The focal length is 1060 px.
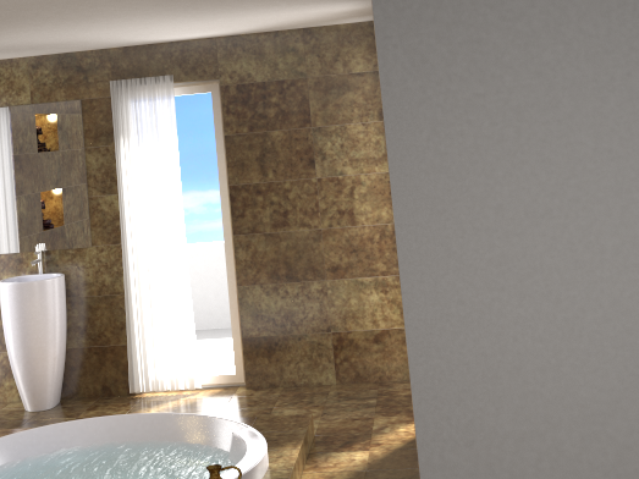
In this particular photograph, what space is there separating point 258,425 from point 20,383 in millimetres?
2106

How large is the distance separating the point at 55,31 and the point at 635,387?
400 centimetres

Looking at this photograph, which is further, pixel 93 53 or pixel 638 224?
pixel 93 53

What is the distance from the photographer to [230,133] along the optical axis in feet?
24.8

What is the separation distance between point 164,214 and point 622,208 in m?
4.54

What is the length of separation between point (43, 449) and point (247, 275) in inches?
78.4

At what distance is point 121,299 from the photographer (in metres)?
7.78

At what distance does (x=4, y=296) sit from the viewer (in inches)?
293

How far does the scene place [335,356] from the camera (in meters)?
7.67

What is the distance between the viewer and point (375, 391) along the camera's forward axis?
7.41 meters

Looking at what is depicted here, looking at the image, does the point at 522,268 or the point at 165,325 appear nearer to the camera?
the point at 522,268

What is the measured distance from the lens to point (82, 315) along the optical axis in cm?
782

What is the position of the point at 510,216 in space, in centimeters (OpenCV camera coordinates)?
(64, -8, 366)

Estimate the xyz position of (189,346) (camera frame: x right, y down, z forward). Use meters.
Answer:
(-0.92, 0.74, 7.70)

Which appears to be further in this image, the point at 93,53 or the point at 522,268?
the point at 93,53

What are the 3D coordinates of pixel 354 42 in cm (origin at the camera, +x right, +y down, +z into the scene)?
(26, -139, 741)

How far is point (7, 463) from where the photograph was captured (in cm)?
608

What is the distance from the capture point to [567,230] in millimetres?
3646

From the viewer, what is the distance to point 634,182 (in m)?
3.61

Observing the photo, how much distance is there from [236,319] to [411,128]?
14.3 feet

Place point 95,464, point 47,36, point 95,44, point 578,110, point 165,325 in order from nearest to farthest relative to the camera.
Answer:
1. point 578,110
2. point 95,464
3. point 47,36
4. point 95,44
5. point 165,325

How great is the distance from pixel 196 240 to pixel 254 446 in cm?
1771

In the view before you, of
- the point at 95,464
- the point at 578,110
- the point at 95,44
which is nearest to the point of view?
the point at 578,110
